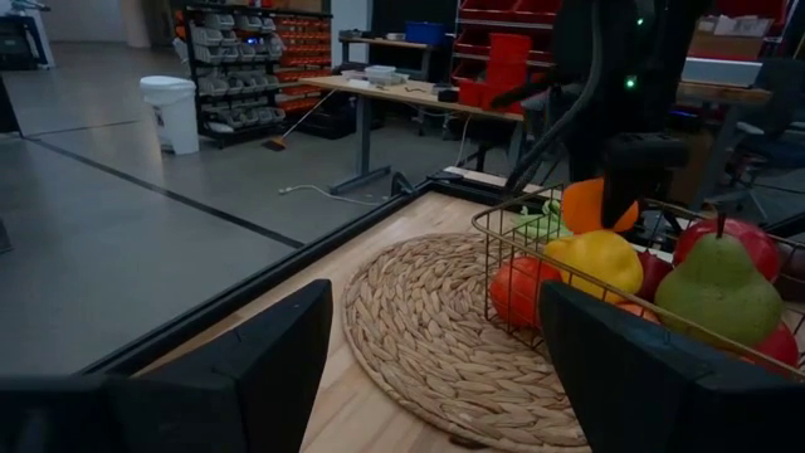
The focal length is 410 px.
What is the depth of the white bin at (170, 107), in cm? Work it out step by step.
Physical size: about 62.0 cm
Edge pixels: (167, 76), (171, 150)
Size in the image = sqrt((171 - 167)^2 + (150 - 76)^2) = 74 px
Distance from the camera = focal length * physical size / size in the image = 410 * 62.0 / 74 = 343.5 cm
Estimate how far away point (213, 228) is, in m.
2.474
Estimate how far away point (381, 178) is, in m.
3.454
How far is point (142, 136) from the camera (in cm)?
400.9
